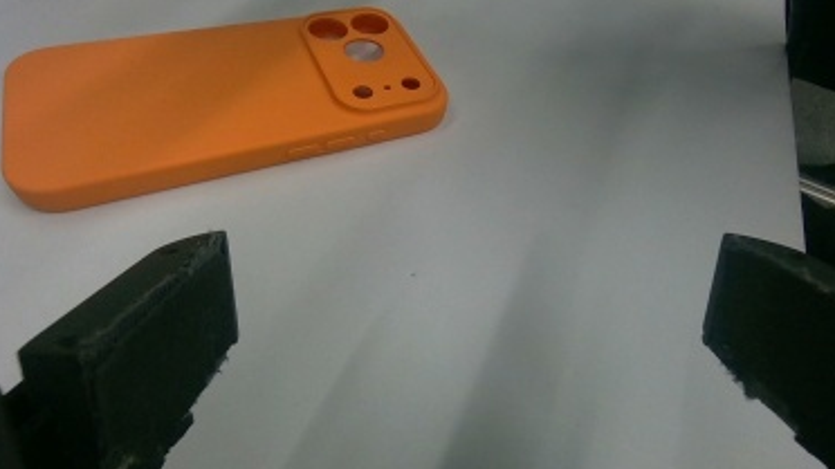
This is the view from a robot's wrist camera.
The true length of the phone case seen at column 196, row 106, not its pixel size, is 150 millimeters.
The phone case seen at column 196, row 106 appears at a camera distance of 173 millimeters.
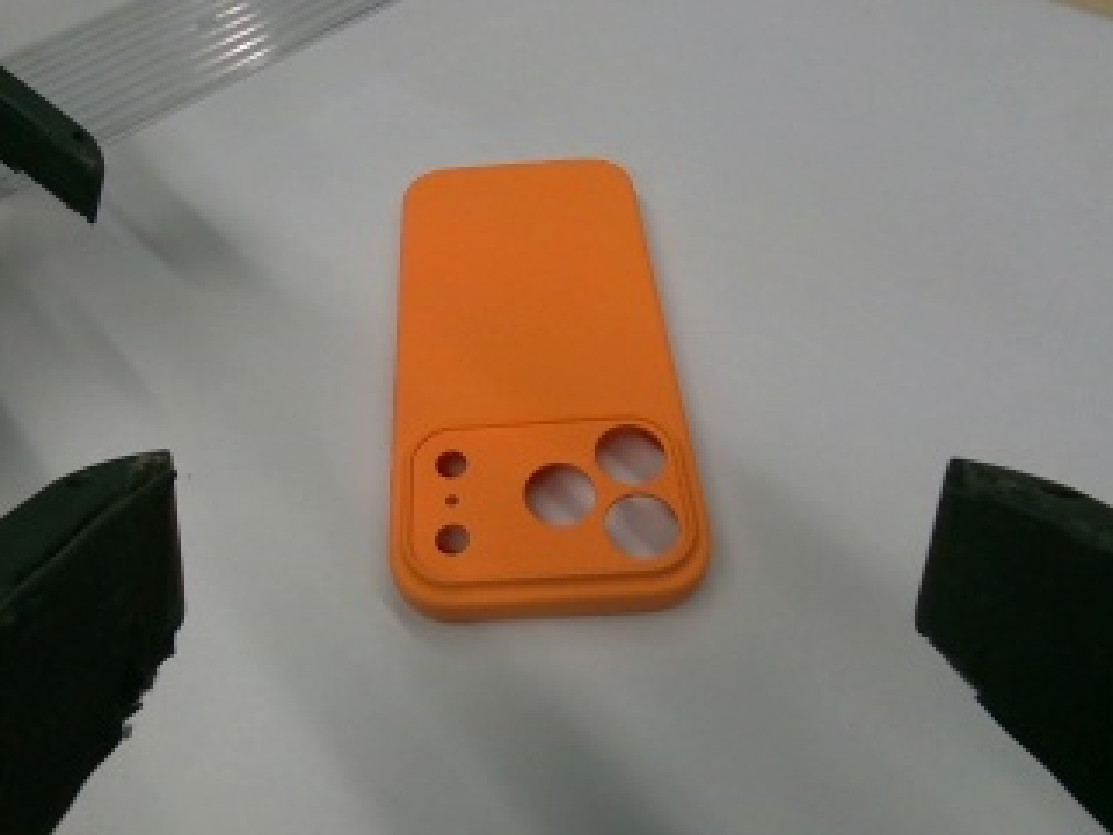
The orange case seen at column 537, row 394 appears at a camera distance of 197 millimeters.
